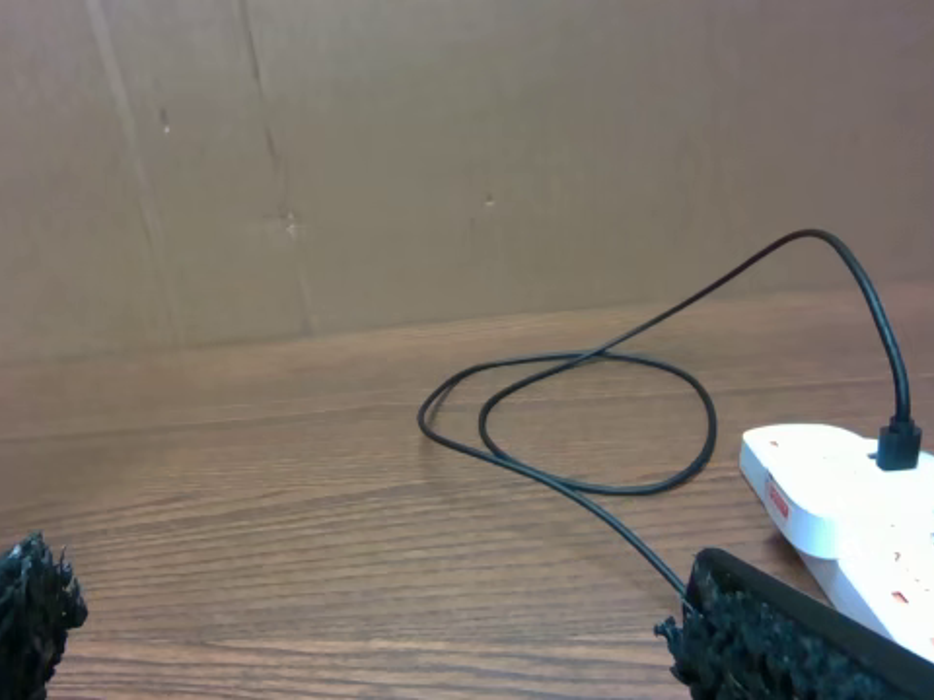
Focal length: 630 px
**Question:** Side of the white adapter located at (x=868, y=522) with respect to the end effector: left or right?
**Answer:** Right for the white adapter located at (x=868, y=522).

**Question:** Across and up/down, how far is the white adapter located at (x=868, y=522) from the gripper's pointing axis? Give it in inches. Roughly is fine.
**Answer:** Move the gripper 8 in right and 4 in down.

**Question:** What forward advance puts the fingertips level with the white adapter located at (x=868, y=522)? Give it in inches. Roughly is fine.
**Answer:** Estimated 6 in.

